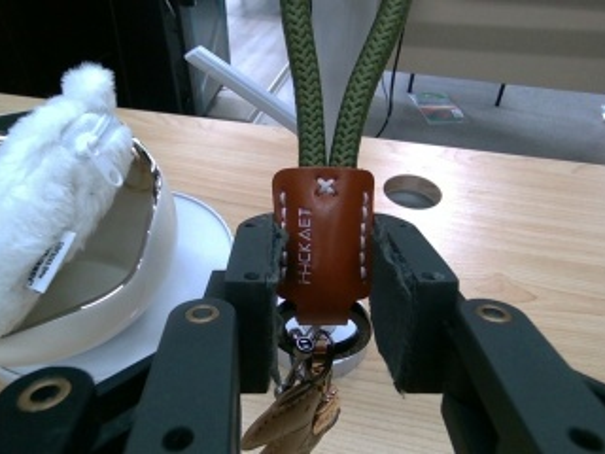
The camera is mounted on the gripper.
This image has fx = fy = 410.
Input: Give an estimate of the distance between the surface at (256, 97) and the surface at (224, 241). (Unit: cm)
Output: roughly 15.8 centimetres
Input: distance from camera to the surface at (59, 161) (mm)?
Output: roughly 153 millimetres
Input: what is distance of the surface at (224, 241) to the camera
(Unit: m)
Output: roughly 0.291 metres
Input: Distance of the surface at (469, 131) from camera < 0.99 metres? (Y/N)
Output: N
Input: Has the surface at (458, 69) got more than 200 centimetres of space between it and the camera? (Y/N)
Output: N
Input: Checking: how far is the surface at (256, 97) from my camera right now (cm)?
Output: roughly 15.0 centimetres
